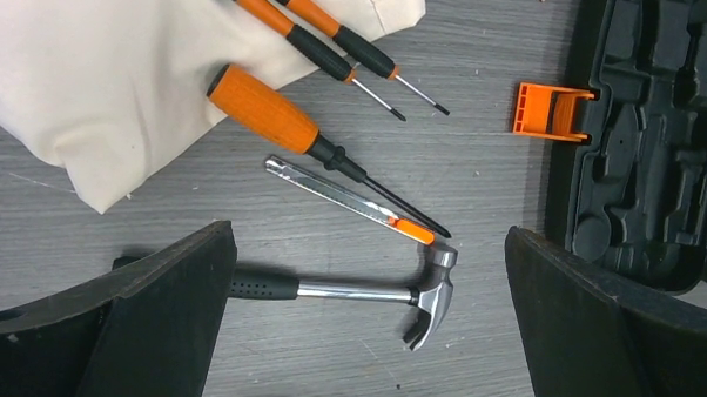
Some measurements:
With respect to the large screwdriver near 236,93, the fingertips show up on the right side of the frame.
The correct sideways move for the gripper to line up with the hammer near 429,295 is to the right.
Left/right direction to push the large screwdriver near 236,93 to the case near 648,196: right.
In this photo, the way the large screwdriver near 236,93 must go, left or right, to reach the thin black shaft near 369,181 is right.
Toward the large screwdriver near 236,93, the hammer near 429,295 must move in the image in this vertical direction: up.
